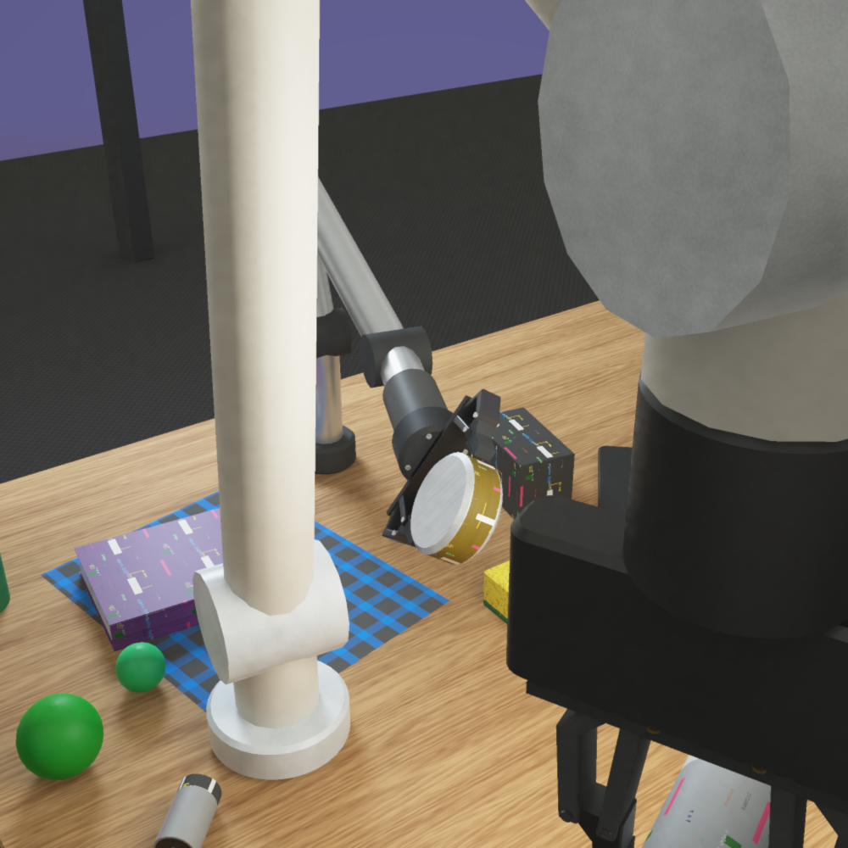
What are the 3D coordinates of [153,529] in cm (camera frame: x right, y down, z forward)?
(-27.9, 10.9, 114.7)

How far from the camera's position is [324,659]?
101.5 centimetres

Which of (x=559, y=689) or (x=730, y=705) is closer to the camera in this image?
(x=730, y=705)

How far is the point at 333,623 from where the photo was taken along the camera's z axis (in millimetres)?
853

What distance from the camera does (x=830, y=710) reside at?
31.6 centimetres

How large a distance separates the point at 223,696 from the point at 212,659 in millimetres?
59

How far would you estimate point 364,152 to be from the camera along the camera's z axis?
17.272 feet

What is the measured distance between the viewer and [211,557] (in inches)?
43.43

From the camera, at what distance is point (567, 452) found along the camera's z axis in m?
1.194

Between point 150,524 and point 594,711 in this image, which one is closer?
point 594,711

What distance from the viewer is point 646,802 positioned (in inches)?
34.14

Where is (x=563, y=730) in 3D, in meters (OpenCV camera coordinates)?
(0.048, 0.105, 0.380)

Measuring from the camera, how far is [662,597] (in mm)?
307

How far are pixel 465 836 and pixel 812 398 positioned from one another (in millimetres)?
661

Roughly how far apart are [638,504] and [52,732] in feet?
2.236

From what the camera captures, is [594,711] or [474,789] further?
[474,789]

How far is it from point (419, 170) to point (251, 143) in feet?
14.764
